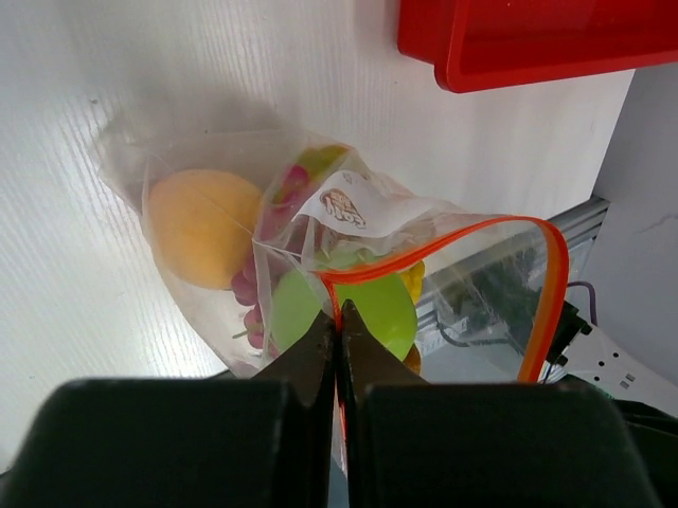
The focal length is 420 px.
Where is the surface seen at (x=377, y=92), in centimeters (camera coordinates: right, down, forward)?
(2.9, -13.5, 35.1)

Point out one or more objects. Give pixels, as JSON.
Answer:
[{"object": "zipper", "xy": [549, 301]}]

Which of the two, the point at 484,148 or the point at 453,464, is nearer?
the point at 453,464

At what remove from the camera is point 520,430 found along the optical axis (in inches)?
1.18

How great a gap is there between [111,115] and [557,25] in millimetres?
426

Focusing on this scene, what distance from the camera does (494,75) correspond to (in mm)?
311

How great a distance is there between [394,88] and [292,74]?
0.100 meters

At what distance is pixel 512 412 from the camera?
31mm

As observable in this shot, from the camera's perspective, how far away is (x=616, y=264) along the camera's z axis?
30.10 inches

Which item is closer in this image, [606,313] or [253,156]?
[253,156]

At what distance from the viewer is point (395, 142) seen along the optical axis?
387 mm

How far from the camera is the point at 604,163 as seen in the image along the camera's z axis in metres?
0.717

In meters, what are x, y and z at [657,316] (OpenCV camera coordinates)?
(0.568, 0.121, 0.733)

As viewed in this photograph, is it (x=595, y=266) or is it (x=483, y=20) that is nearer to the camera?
(x=483, y=20)

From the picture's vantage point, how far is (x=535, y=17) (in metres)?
0.399

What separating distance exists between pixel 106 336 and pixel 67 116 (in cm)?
16.6

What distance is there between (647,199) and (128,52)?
0.771 metres

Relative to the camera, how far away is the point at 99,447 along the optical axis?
0.096 ft
